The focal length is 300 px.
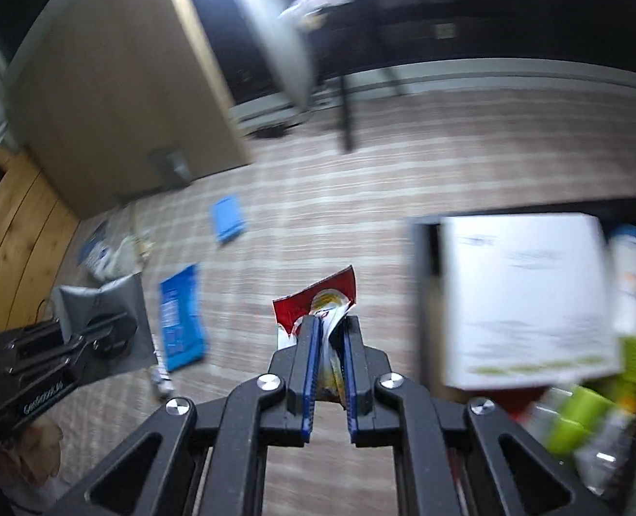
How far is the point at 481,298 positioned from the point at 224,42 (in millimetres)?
501

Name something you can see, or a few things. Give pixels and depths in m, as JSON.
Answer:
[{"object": "red snack packet", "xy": [316, 305], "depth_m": 0.128}, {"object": "black bin", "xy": [426, 272], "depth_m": 0.201}, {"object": "white box", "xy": [523, 291], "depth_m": 0.153}]

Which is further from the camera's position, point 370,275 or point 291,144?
point 291,144

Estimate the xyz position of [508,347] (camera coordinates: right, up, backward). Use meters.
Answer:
(0.109, -0.053, -0.142)

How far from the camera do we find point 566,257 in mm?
149

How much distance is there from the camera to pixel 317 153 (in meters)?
0.376

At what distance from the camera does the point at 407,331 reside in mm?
230

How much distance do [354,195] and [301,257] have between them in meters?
0.090

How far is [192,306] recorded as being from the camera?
31.9 cm

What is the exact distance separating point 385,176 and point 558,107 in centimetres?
29.6

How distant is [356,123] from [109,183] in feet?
1.568

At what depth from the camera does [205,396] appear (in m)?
0.258

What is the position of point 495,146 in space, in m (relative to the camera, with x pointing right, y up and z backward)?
(0.208, 0.130, -0.289)

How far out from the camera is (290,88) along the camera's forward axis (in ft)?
1.360

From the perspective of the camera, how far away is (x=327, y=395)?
0.111 meters

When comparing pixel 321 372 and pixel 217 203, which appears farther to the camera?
pixel 217 203

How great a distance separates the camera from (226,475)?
0.156ft

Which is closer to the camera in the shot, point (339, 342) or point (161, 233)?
point (339, 342)
